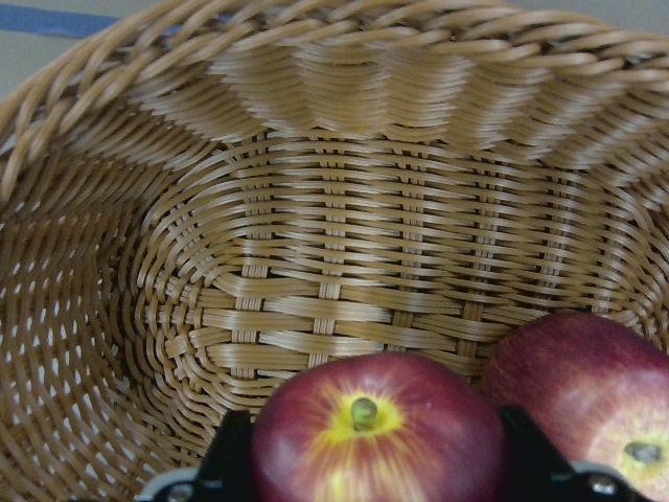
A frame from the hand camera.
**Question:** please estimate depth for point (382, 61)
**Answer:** 6.0in.

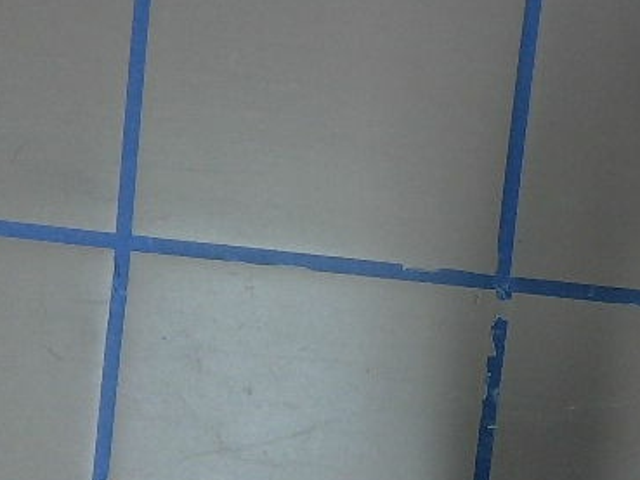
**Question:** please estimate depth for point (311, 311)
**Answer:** 19.9in.

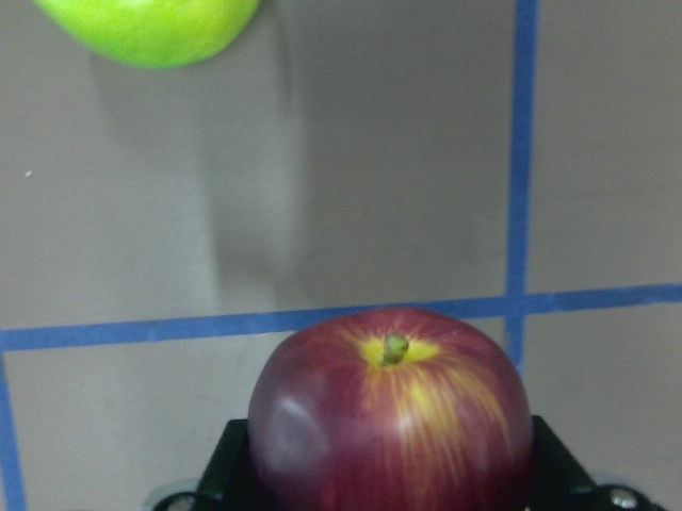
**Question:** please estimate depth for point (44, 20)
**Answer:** 8.0in.

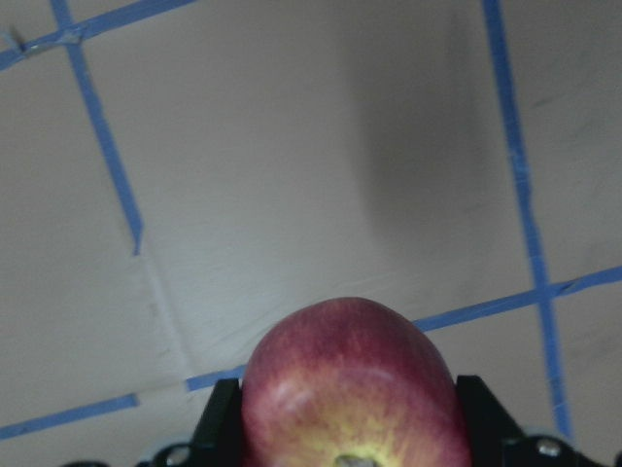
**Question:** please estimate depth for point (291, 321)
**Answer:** 6.0in.

